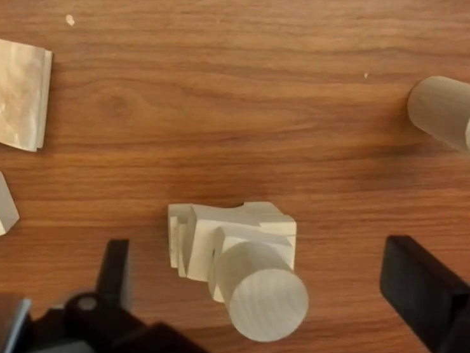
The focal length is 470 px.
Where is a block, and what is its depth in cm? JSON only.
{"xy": [12, 63], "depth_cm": 22.6}
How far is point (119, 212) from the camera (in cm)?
27.9
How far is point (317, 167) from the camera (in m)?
0.277
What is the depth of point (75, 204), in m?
0.277
